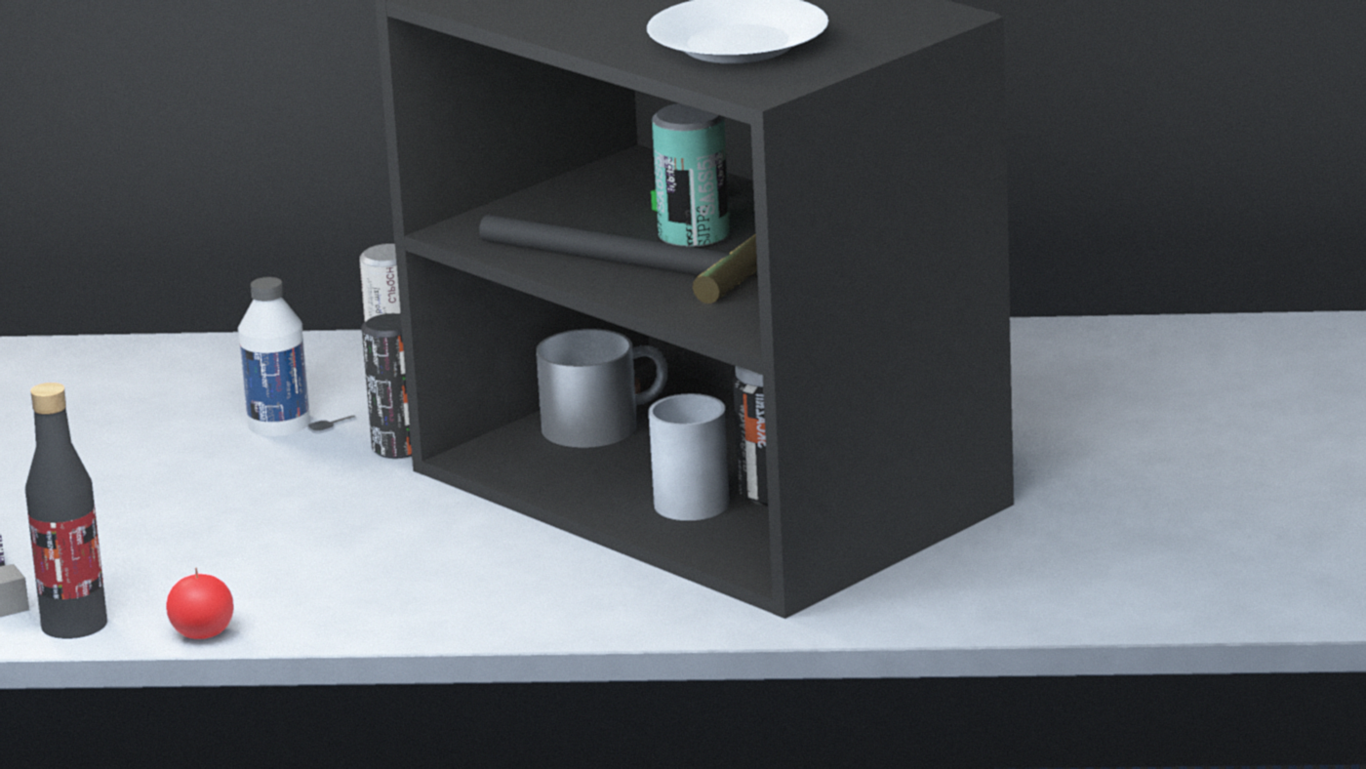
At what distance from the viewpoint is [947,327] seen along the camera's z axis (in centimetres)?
408.5

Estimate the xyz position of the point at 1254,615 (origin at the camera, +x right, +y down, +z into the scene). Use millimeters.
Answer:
(502, 203, 3989)

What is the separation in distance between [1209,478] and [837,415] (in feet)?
1.435

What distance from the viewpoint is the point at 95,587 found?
405.5 cm

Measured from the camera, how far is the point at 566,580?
4.121 metres

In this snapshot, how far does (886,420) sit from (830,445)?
0.072m

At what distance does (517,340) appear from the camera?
4.392 metres

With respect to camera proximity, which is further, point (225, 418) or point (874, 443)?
point (225, 418)

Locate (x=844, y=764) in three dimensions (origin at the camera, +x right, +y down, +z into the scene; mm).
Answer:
(181, 425, 5081)

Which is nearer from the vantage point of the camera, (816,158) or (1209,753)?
(816,158)

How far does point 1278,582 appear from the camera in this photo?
4.046 m

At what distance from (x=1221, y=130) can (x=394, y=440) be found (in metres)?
0.975

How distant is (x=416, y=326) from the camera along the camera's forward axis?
4.290 meters

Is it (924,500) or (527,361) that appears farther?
(527,361)

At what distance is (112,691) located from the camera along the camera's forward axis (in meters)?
5.107

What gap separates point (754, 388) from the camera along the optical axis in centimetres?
416.4

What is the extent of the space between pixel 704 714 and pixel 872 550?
1013 millimetres

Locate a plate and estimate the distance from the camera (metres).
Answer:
(737, 28), 4.024 metres

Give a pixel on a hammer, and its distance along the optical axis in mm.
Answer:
(632,252), 4135 mm
